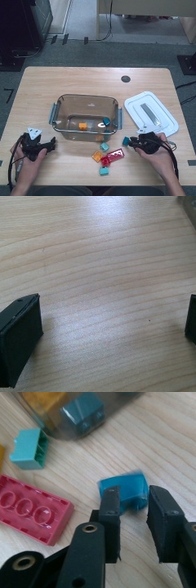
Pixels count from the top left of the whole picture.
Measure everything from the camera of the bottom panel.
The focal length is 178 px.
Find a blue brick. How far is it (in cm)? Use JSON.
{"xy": [126, 490], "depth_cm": 10.6}
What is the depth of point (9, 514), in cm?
12.9
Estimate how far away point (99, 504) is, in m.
0.133
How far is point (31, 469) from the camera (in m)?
0.150
